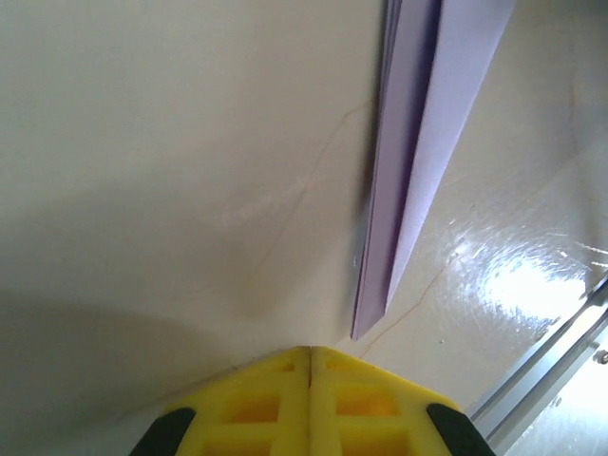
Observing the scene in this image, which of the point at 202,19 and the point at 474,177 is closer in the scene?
the point at 202,19

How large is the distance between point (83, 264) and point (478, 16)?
10.7 cm

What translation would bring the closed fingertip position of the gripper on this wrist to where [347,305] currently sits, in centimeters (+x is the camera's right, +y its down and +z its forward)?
(1.0, -1.4, 0.8)

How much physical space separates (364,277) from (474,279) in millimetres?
58

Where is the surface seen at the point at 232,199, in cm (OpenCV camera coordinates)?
(-1.4, -0.6, 7.4)

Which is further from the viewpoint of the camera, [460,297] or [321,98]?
[460,297]

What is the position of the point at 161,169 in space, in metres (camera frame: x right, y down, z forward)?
(-0.025, -0.010, 0.065)

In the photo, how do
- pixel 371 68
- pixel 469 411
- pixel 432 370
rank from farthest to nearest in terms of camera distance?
pixel 469 411 > pixel 432 370 > pixel 371 68

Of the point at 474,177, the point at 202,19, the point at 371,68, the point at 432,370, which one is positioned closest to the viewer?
the point at 202,19

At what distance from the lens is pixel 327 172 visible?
0.085 metres

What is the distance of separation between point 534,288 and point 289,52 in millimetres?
157

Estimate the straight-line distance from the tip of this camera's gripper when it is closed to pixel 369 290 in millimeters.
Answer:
26

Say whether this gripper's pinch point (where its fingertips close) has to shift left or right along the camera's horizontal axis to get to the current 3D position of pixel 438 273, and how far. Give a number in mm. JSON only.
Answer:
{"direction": "right", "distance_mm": 42}

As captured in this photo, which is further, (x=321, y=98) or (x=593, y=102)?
(x=593, y=102)

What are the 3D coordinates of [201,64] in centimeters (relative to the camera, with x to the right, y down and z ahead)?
(-1.7, -2.8, 6.3)

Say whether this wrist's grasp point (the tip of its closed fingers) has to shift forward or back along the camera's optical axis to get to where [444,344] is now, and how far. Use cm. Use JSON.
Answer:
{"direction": "forward", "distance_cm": 4.4}

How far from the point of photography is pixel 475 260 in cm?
13.2

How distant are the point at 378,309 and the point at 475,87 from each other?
0.068m

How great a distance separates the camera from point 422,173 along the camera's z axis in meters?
0.101

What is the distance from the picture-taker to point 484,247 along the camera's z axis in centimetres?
13.3

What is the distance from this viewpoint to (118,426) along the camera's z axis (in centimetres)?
7.5

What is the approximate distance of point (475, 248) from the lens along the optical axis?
13.0 cm

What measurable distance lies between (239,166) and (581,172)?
158mm

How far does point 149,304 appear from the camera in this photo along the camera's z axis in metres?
0.071

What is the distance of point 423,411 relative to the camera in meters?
0.061

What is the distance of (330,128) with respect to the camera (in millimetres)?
82

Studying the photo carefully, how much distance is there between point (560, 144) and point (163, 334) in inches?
6.00
